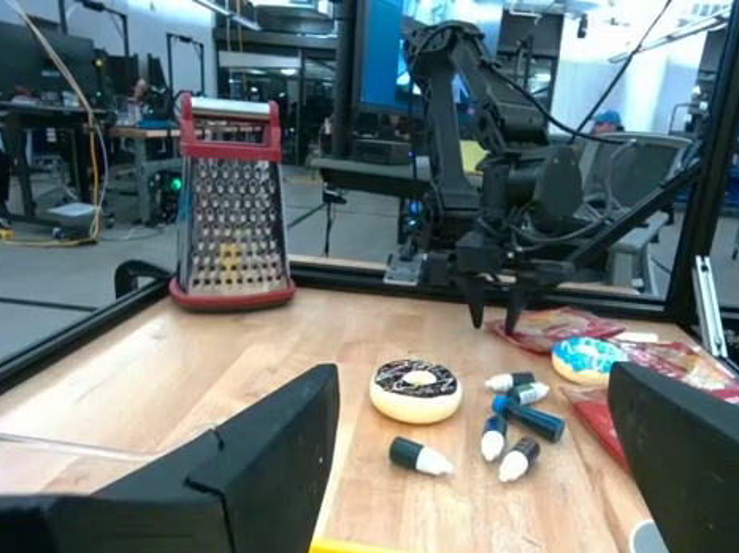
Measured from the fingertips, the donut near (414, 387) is 34.7 centimeters away.
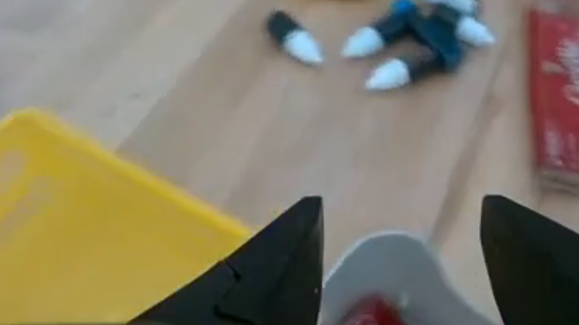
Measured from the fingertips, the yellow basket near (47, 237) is 23.4 centimeters away.
